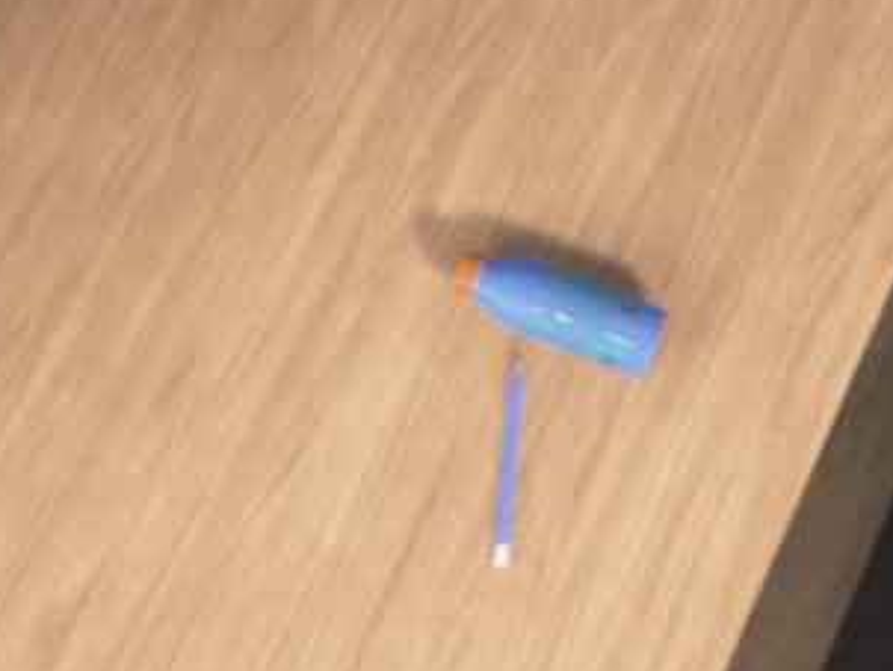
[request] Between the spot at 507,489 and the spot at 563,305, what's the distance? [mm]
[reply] approximately 124 millimetres
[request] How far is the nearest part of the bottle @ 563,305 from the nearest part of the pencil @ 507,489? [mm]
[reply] approximately 14 millimetres
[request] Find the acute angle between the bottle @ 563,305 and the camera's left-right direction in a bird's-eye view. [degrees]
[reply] approximately 22°
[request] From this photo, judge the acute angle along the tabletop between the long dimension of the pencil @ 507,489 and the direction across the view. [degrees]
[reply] approximately 84°
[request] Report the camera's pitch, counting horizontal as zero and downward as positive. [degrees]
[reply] approximately 82°
